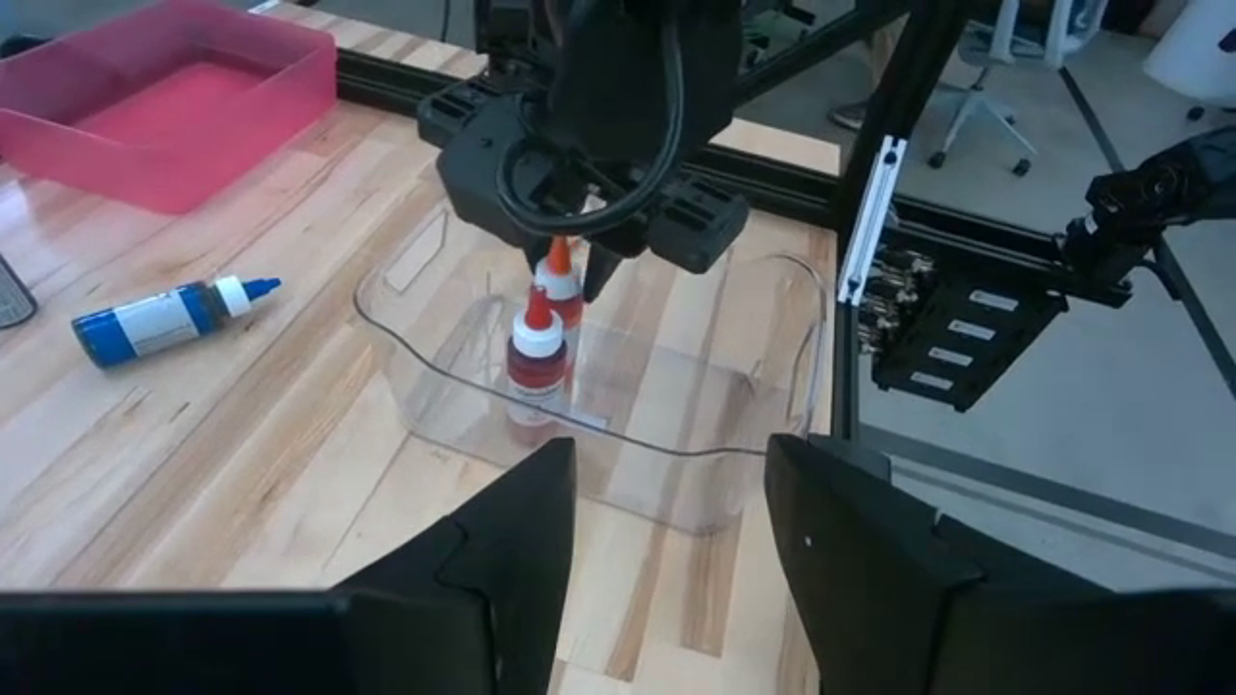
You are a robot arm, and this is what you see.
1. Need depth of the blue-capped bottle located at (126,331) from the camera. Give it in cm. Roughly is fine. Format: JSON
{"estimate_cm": 39}
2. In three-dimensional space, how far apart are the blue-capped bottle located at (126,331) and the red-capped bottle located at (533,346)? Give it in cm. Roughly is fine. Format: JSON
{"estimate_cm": 27}
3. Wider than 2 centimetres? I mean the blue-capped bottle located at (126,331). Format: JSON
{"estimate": true}
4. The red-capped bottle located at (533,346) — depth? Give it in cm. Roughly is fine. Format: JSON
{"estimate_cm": 34}
